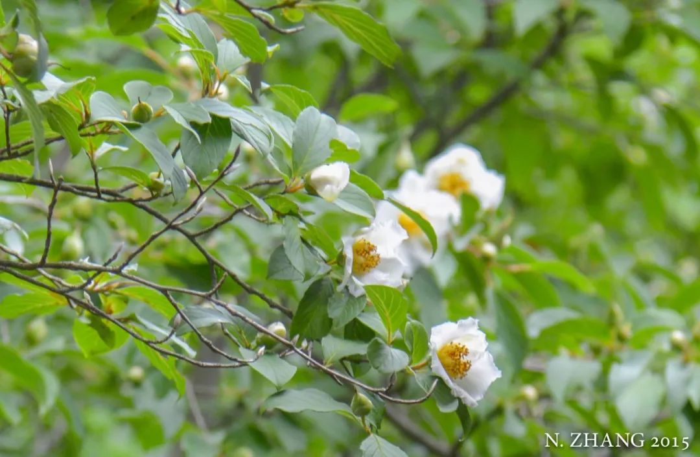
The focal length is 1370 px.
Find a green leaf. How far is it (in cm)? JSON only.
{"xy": [305, 402], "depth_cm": 75.6}
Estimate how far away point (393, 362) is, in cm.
74.3
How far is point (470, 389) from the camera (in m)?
0.772
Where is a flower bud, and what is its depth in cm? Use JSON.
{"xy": [328, 180], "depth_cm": 76.2}
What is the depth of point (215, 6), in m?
0.771
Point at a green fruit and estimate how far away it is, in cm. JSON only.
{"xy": [25, 56], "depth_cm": 66.8}
